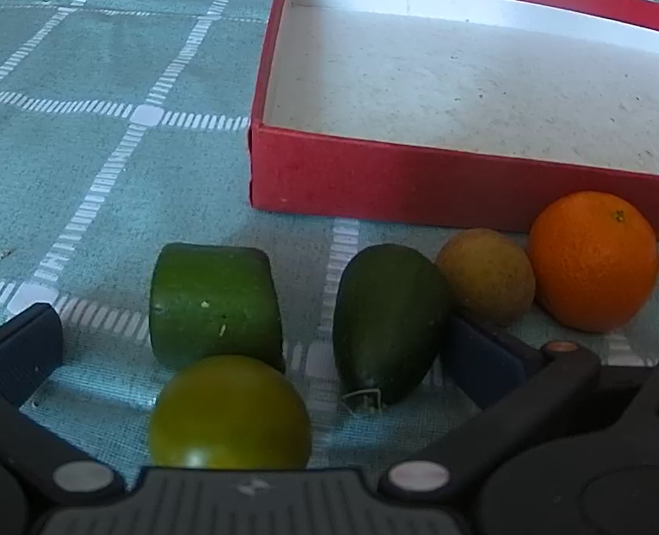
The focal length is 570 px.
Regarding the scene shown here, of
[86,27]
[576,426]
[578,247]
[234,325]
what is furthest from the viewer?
[86,27]

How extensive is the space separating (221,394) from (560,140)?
0.194 m

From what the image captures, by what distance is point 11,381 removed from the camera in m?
0.108

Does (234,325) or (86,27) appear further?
(86,27)

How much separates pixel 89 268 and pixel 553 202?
149 millimetres

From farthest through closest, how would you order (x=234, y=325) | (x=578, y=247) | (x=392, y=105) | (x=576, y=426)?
(x=392, y=105) → (x=578, y=247) → (x=234, y=325) → (x=576, y=426)

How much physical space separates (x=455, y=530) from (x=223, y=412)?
6.0 cm

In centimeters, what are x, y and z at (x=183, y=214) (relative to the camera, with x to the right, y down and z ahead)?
(-4.9, -1.8, 18.9)

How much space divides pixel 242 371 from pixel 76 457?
51mm

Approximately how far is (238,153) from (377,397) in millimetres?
118

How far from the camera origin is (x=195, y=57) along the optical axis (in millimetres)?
264

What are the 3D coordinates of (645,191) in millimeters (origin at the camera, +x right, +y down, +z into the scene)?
(109, -21, 174)

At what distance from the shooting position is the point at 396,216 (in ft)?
0.612

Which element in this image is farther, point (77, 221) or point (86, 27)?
point (86, 27)

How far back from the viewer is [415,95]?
0.248m

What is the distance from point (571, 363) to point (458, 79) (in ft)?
0.653

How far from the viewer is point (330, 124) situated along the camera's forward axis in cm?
22.6

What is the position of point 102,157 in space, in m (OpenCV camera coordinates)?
(-0.087, -0.041, 0.204)

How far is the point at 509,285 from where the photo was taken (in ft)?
0.508

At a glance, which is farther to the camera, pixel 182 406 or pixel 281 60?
pixel 281 60

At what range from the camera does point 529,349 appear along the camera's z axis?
11.0cm

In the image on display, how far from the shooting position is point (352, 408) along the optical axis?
14.4cm

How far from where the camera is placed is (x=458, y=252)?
0.521ft
